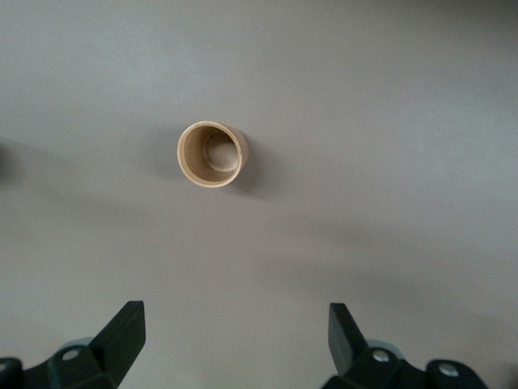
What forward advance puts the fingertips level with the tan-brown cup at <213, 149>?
34.8 cm.
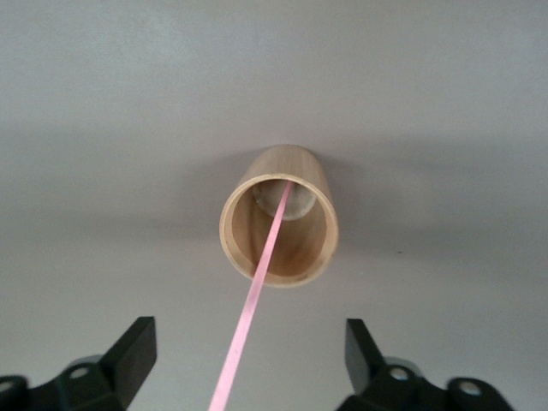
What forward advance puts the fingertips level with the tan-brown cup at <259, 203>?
17.8 cm.
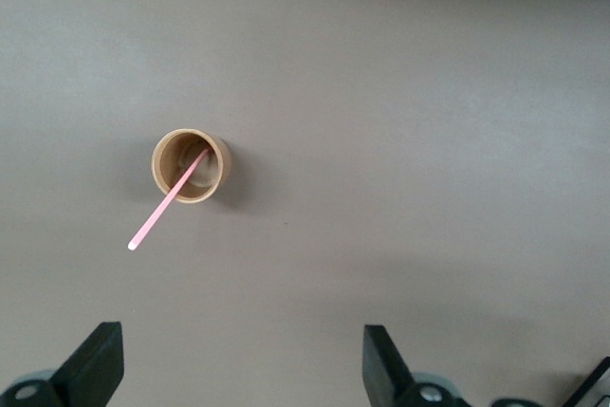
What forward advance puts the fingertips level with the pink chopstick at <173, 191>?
29.6 cm.
